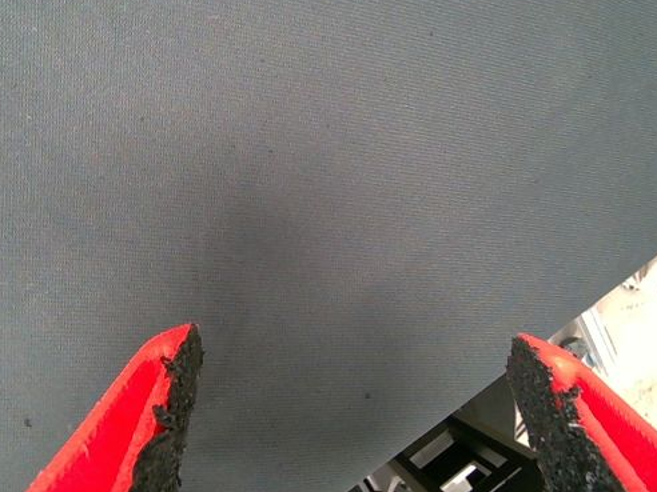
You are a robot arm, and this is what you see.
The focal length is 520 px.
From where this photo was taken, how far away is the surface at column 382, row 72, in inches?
That's 6.6 in.

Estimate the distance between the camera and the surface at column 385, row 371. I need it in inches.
I'd say 7.2 in.

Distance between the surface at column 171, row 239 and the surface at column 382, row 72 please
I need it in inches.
Close to 3.4 in.

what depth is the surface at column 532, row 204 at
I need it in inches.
About 7.6 in from the camera.

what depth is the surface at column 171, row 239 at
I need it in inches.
Maybe 6.0 in.

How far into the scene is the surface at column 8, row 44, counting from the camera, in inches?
Roughly 5.2 in from the viewpoint.

